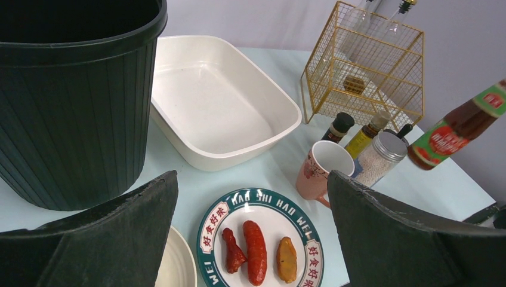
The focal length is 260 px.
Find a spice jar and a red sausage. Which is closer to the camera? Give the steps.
Spice jar: at (385, 152), depth ~ 43.5 cm
Red sausage: at (253, 236), depth ~ 38.6 cm
Comparison: 38.6 < 43.5
Answer: red sausage
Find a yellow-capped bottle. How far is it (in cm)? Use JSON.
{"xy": [380, 116], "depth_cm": 49.7}
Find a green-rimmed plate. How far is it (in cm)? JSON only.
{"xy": [255, 204], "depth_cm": 44.5}
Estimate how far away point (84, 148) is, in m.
0.27
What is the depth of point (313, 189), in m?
0.46
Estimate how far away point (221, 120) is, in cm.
57.5
